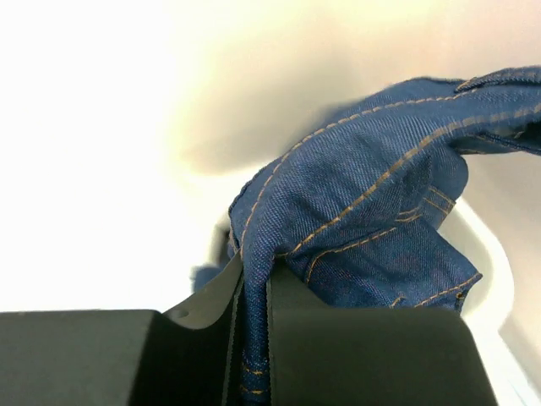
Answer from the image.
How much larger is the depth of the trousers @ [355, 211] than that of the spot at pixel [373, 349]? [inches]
3.3 in.

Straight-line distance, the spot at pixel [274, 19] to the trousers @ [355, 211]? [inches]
10.3 in.

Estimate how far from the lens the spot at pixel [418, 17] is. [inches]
13.7 in.

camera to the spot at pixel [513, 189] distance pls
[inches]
13.7 in.

